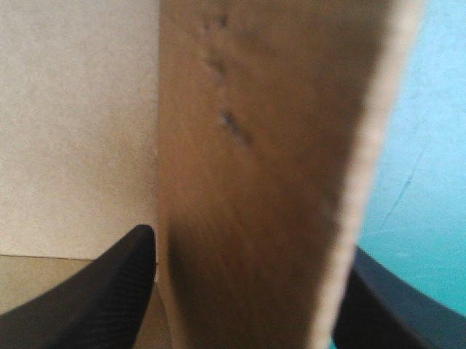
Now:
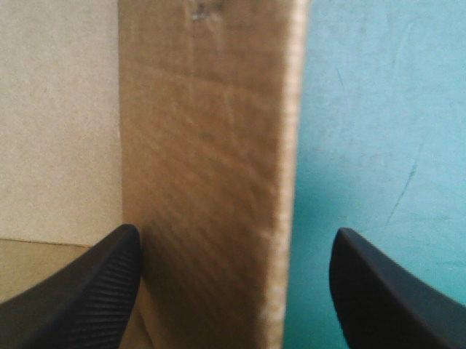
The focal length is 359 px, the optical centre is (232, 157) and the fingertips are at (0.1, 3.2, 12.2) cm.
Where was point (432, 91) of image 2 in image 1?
[438, 98]
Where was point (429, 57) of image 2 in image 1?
[438, 61]
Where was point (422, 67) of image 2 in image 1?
[430, 72]
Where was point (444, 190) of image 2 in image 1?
[438, 199]
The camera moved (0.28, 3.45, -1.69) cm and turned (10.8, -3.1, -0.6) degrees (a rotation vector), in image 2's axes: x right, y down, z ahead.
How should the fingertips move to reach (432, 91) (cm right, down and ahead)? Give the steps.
In image 1: (438, 98)
Lens distortion: small
With the camera's turn undone = (438, 98) rotated by (-10.8, 3.1, 0.6) degrees = (462, 168)
Disparity in y = 168 − 91 = 77 px
Pixels from centre = 168 − 157 = 11 px
Depth = (focal length × move down − pixels from centre × move ahead) / disparity = (359 × 3.45 − 11 × (-1.69)) / 77 = (1238.55 − (-18.59)) / 77 = 1257.14 / 77 = 16.3 cm
Right of the camera = (x − centre x) × depth / focal length = (432 − 232) × 16.3 / 359 = 9.1 cm
Down from the camera = (y − centre y) × depth / focal length = (91 − 157) × 16.3 / 359 = -3.0 cm
From the fingertips = (right, down, depth) − fingertips = (9.1, -3.0, 16.3) − (0.1, 3.2, 12.2) = (9.0, -6.2, 4.1) cm
Would closing now pinch that exact spot? no
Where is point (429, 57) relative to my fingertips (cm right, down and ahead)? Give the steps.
In image 1: (438, 61)
Lens distortion: small
With the camera's turn undone = (438, 61) rotated by (-10.8, 3.1, 0.6) degrees = (458, 131)
Disparity in y = 131 − 57 = 74 px
Pixels from centre = 131 − 157 = -26 px
Depth = (focal length × move down − pixels from centre × move ahead) / disparity = (359 × 3.45 − (-26) × (-1.69)) / 74 = (1238.55 − 43.94) / 74 = 1194.61 / 74 = 16.1 cm
Right of the camera = (x − centre x) × depth / focal length = (429 − 232) × 16.1 / 359 = 8.8 cm
Down from the camera = (y − centre y) × depth / focal length = (57 − 157) × 16.1 / 359 = -4.5 cm
From the fingertips = (right, down, depth) − fingertips = (8.8, -4.5, 16.1) − (0.1, 3.2, 12.2) = (8.7, -7.7, 3.9) cm
Would closing now pinch that exact spot? no
